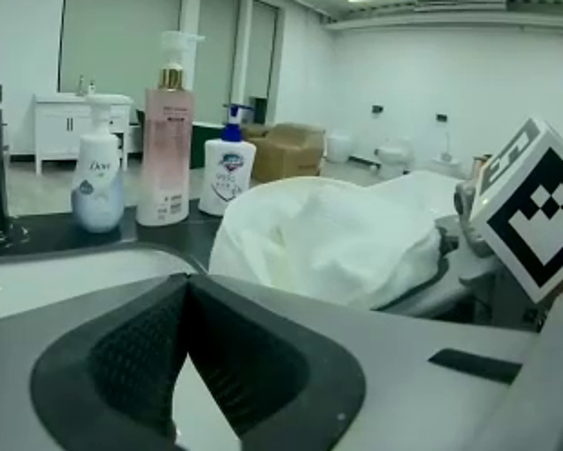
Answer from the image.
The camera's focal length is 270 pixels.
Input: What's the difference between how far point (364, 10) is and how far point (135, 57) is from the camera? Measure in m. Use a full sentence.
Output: Point (364, 10) is farther from the camera than point (135, 57) by 1.63 meters.
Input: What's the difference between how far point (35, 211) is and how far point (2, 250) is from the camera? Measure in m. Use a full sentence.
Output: Point (35, 211) is farther from the camera than point (2, 250) by 1.28 meters.
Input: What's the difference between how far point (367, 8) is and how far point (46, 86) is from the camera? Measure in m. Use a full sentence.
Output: Point (367, 8) is farther from the camera than point (46, 86) by 2.23 meters.
